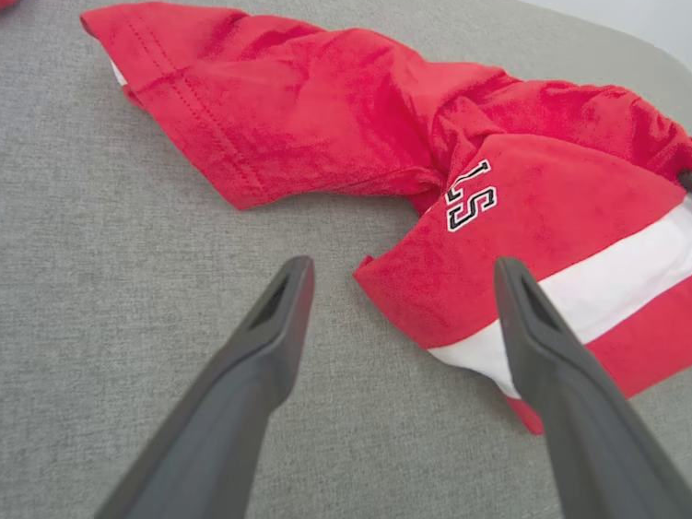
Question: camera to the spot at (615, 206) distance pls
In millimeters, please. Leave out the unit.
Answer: 187

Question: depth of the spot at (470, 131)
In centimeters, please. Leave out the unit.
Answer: 19.2

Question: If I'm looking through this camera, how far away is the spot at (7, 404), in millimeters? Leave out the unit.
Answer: 149

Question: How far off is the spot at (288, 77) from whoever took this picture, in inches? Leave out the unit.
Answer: 7.8

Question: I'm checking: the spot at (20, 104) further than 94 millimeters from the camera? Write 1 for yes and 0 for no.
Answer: 1

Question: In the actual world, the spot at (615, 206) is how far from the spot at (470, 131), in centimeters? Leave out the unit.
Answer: 7.3

